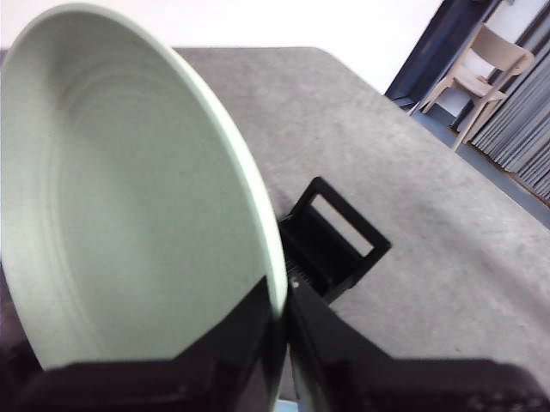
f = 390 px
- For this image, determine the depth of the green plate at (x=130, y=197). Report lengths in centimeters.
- 18.3 cm
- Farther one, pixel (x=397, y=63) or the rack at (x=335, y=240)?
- pixel (x=397, y=63)
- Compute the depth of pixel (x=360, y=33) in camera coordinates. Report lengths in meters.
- 1.153 m
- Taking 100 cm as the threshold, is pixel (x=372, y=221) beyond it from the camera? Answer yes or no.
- no
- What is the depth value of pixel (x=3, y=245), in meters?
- 0.210 m
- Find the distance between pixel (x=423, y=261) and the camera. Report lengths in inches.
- 22.5 in
